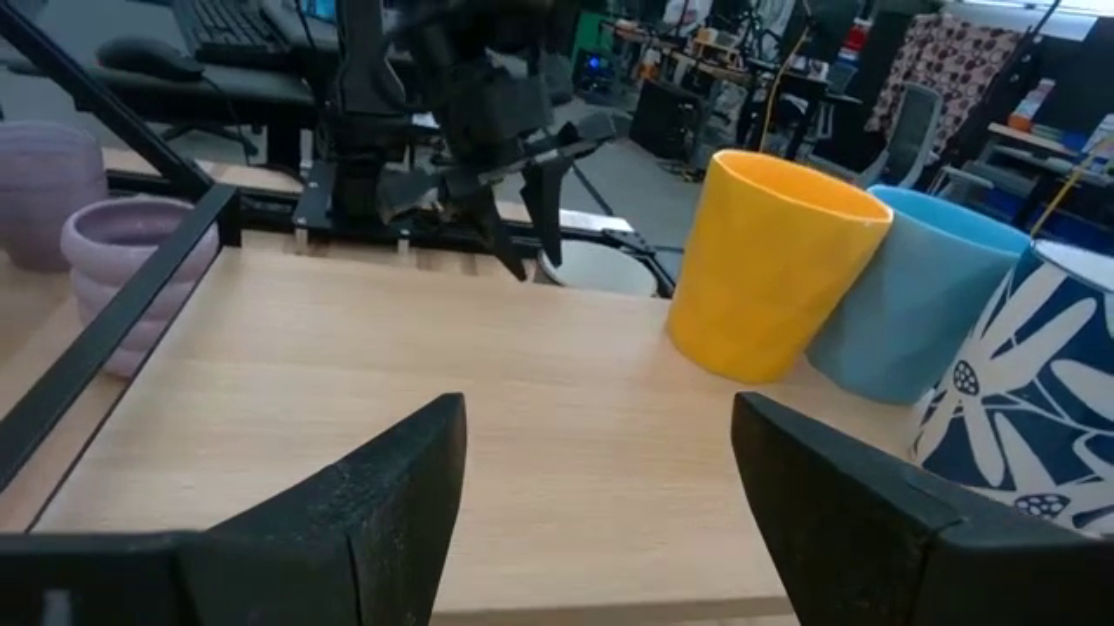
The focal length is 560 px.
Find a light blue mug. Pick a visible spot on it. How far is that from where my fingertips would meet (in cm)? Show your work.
Where the fingertips would meet: pixel (607, 412), depth ≈ 10.9 cm
Light blue mug: pixel (883, 348), depth ≈ 29.1 cm
Forward = object depth − fingertip depth = 29.1 − 10.9 = 18.2 cm
Right of the fingertips ≈ 16.2 cm
Down from the fingertips ≈ -0.2 cm
Straight-line distance = √(forward² + right² + down²) = √(18.2² + 16.2² + (-0.2)²) = 24.4 cm
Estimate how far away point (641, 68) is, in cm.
503.3
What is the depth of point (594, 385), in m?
0.26
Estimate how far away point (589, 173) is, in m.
3.83
